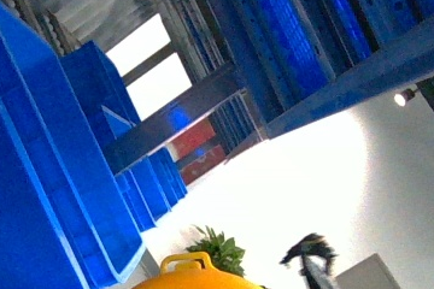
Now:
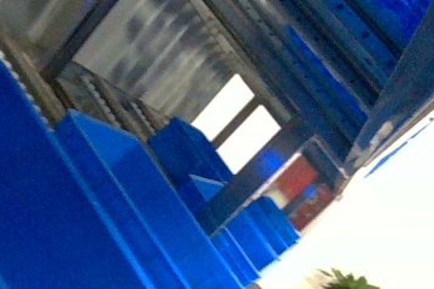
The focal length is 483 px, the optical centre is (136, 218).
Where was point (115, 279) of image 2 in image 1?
[11, 207]
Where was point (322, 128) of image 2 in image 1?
[255, 82]
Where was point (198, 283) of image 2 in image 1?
[96, 224]
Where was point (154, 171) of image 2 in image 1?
[67, 91]
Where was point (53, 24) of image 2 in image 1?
out of view
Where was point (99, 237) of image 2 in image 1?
[1, 152]
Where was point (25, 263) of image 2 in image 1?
out of view
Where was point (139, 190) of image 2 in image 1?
[46, 110]
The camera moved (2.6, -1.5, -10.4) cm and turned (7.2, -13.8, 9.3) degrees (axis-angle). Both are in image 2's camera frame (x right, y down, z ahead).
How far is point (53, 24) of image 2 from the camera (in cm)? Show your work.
Match in image 1: out of view, so can't triangulate
Depth by eye ≈ 126.4 cm
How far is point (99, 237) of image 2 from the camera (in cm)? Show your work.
Match in image 1: (1, 152)
Lens distortion: small
With the camera's turn undone = (1, 152) rotated by (-7.2, 13.8, -9.3) degrees = (117, 227)
Disparity in x = 117 - 99 = 18 px
Pixels from centre = 117 - 136 = -19 px
Depth = (focal length · move right - pixels from centre · move ahead) / disparity = (483 · 2.6 - (-19) · (-10.4)) / 18 = (1255.8 - 197.6) / 18 = 1058.2 / 18 = 58.8 cm
